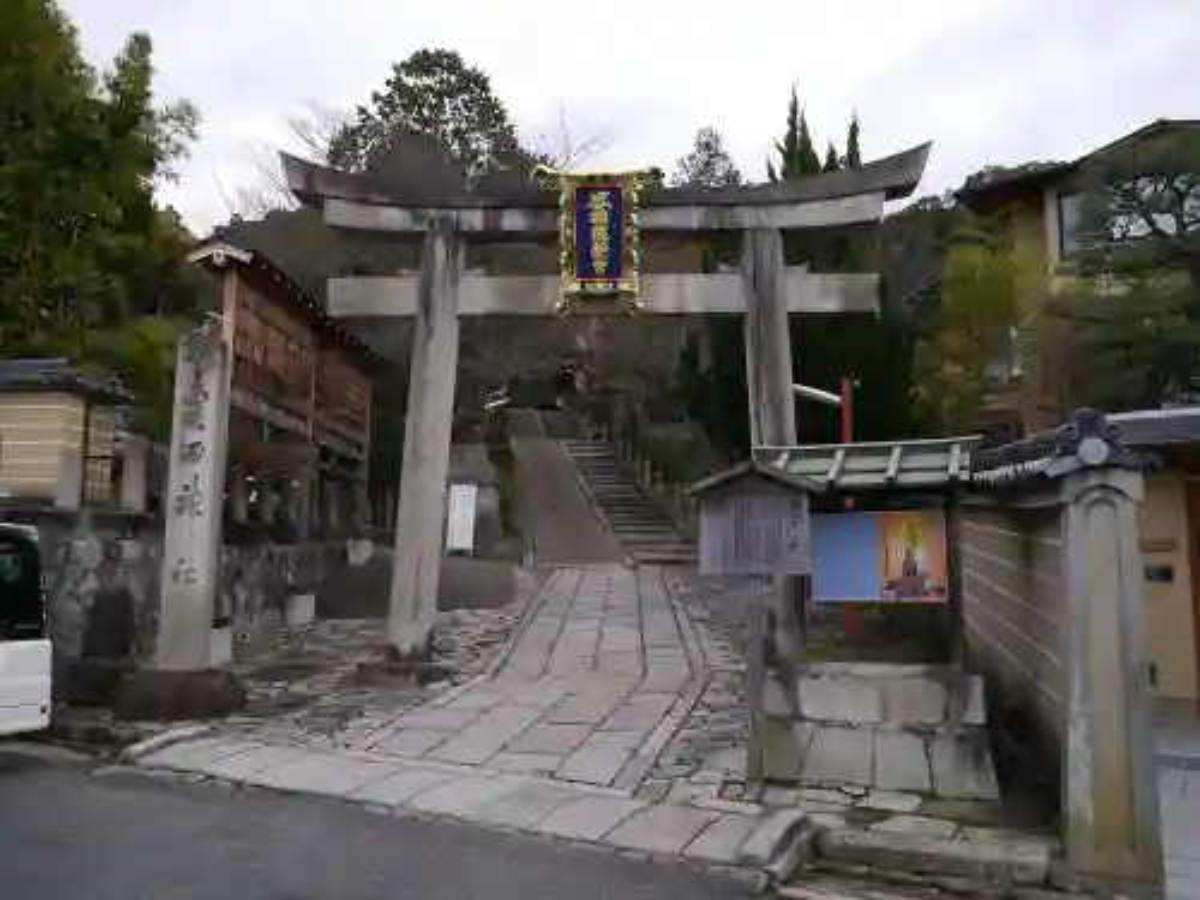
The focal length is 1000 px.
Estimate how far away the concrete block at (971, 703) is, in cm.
753.9
